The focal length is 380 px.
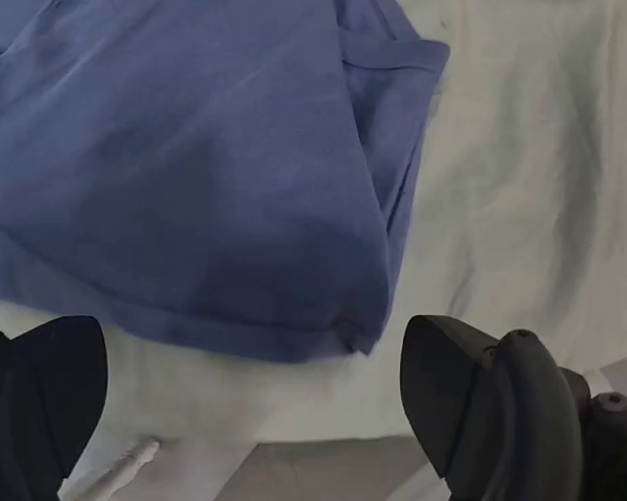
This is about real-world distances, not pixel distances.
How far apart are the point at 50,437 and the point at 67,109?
137 millimetres

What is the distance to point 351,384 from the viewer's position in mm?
141

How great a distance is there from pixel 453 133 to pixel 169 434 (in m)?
0.17

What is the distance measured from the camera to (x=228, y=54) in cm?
15.8

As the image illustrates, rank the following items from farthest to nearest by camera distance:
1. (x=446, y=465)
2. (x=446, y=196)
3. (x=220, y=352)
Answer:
1. (x=446, y=196)
2. (x=220, y=352)
3. (x=446, y=465)

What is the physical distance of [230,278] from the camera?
13.6 cm

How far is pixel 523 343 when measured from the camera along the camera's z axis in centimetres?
7.7

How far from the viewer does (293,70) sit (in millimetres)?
159

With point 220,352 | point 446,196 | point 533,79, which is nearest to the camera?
point 220,352

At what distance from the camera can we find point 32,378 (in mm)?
66

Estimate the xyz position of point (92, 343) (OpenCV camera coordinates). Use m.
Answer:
(-0.062, 0.030, 0.098)

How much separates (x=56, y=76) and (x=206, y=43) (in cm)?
7.8

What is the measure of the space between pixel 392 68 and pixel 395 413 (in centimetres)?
15.0

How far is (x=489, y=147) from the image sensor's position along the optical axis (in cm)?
16.4

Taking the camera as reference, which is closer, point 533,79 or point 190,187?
point 190,187

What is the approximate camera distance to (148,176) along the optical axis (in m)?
0.14

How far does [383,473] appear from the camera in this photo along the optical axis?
15.5 cm

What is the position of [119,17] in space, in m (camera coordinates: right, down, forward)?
(-0.100, -0.119, 0.153)

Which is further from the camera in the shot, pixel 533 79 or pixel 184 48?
pixel 533 79

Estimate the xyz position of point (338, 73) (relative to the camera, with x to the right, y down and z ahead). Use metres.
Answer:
(0.013, -0.080, 0.161)

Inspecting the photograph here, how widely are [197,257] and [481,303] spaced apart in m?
0.11

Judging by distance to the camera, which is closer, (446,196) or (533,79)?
(446,196)
